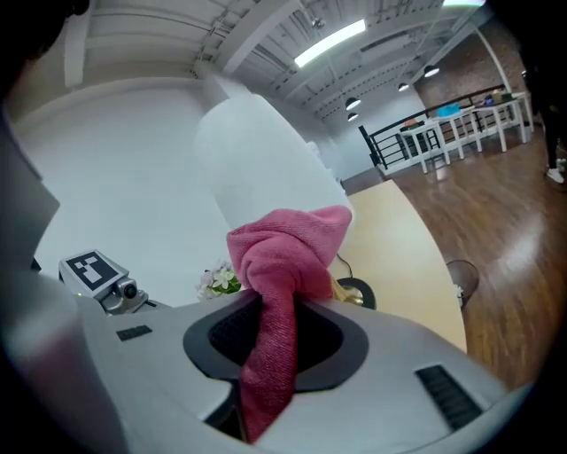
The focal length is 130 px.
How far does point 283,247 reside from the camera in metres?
0.098

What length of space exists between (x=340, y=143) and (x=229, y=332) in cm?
530.8

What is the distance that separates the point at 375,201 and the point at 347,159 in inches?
175.23

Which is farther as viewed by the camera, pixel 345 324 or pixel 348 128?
pixel 348 128

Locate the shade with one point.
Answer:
(257, 160)

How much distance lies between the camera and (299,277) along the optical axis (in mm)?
99

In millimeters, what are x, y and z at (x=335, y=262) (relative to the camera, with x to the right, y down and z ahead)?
(169, 112, 380)

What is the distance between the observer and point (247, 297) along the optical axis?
8.8 centimetres

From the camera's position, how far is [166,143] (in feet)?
2.374

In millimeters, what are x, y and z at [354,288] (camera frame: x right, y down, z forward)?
(157, 133, 242)

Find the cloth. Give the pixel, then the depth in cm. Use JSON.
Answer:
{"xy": [284, 266], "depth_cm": 9.7}

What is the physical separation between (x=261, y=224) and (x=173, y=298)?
0.831 m

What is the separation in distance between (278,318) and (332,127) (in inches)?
221.77

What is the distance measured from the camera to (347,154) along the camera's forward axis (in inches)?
153.65

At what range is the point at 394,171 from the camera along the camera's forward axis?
2.378 metres

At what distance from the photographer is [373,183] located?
2.621 meters

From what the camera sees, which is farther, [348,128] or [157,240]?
[348,128]

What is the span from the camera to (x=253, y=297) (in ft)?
0.293

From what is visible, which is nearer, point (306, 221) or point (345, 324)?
point (345, 324)
